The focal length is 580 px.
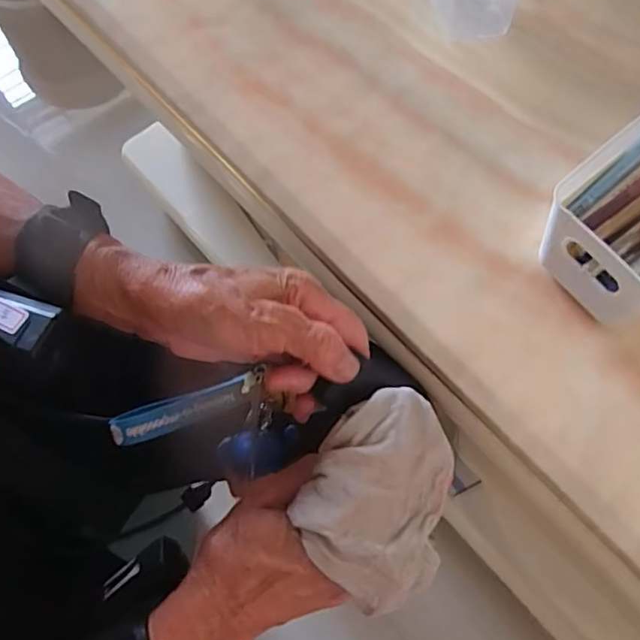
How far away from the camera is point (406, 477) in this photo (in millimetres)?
302

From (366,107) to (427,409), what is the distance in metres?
0.306

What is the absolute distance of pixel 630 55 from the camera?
522mm

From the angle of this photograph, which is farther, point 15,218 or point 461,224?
point 461,224

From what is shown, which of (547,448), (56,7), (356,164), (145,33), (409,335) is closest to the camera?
(547,448)

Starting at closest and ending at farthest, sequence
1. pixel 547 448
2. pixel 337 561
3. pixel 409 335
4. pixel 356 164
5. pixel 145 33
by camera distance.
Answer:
pixel 337 561, pixel 547 448, pixel 409 335, pixel 356 164, pixel 145 33

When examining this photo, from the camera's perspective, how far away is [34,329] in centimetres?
30.0

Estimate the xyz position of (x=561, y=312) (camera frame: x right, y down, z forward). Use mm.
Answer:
(176, -5, 425)

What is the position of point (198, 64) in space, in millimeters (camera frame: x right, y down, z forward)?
(-112, -237, 535)

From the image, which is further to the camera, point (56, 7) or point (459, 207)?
point (56, 7)

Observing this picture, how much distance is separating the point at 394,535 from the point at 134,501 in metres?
0.241

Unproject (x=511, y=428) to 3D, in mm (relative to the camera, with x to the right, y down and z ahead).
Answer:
(133, 75, 405)

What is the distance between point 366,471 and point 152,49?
1.473ft

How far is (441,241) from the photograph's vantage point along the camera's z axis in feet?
1.500

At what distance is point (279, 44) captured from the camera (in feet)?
1.798

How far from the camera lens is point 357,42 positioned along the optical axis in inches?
21.30

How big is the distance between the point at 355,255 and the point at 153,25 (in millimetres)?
312

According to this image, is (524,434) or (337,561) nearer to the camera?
(337,561)

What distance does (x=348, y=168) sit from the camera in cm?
48.2

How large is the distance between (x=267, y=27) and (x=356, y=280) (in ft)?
0.931

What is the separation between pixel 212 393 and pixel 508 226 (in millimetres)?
263

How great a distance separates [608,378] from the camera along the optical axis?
40.8cm

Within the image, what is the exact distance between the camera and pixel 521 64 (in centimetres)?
51.7
